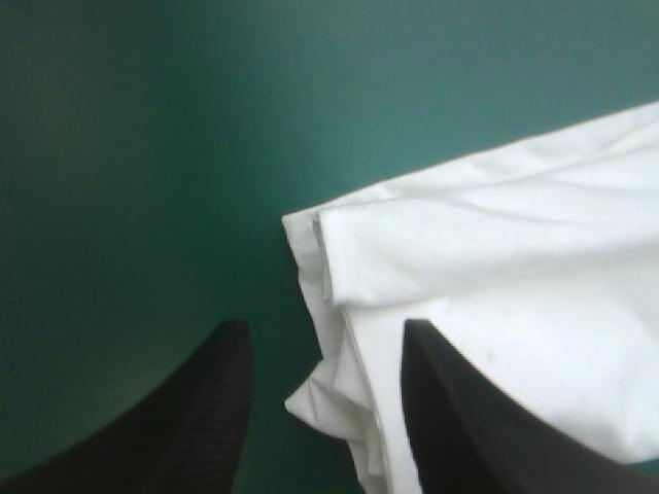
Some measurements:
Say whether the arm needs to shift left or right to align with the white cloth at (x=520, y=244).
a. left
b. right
b
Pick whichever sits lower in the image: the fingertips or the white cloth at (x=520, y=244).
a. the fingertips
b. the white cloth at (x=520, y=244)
a
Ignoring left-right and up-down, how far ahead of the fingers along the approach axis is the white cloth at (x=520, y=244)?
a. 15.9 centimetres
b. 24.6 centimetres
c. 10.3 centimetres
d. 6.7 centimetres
c
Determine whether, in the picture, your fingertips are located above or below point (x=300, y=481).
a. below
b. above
b
